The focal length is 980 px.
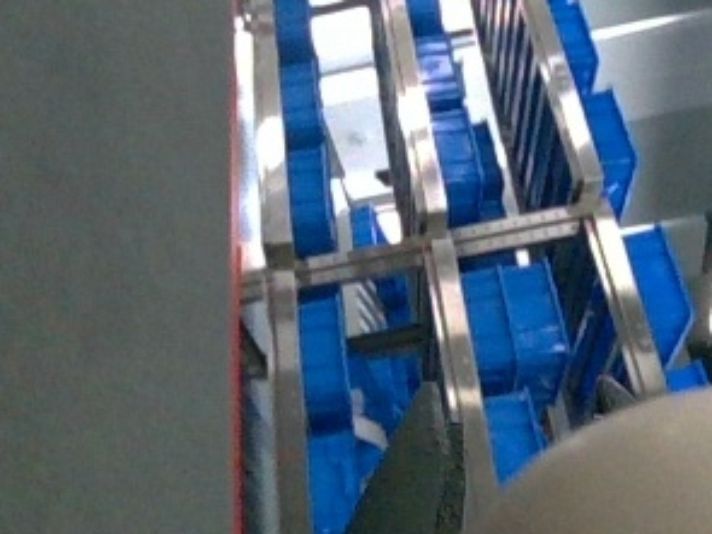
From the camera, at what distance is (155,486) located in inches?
22.49

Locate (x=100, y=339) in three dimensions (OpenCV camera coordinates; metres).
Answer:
(-0.134, 0.037, 0.524)

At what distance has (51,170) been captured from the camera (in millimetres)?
494

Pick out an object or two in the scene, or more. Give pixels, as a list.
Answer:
- steel shelf (433, 209)

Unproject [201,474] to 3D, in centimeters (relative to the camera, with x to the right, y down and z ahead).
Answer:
(-10.1, 13.6, 66.5)

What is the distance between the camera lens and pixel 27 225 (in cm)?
45.5

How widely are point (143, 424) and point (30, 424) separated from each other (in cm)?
14.5

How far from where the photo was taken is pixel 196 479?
2.138 ft

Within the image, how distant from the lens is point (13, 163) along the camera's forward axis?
44.9cm

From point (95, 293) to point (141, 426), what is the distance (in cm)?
8.6

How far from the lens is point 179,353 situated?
0.657m

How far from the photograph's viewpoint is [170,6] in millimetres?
773

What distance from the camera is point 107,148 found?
0.581m
